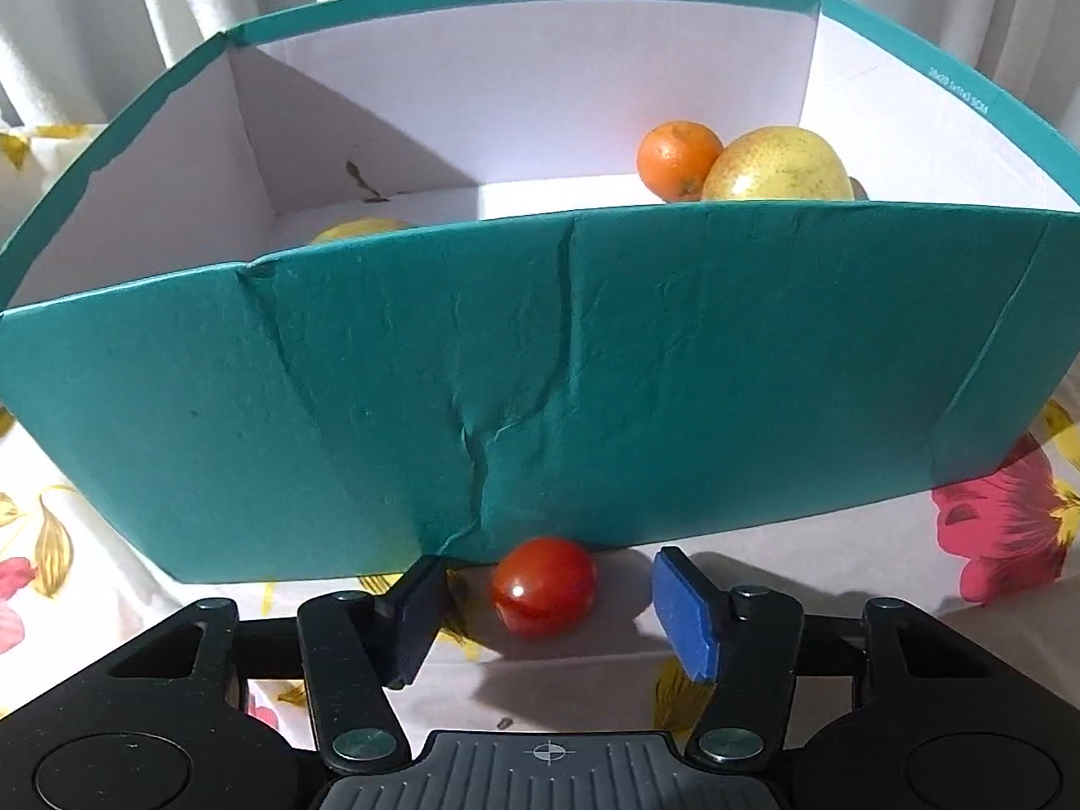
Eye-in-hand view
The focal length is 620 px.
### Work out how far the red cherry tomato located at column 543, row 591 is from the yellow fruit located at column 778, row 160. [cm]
18.1 cm

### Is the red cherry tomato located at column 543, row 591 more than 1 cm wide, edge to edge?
yes

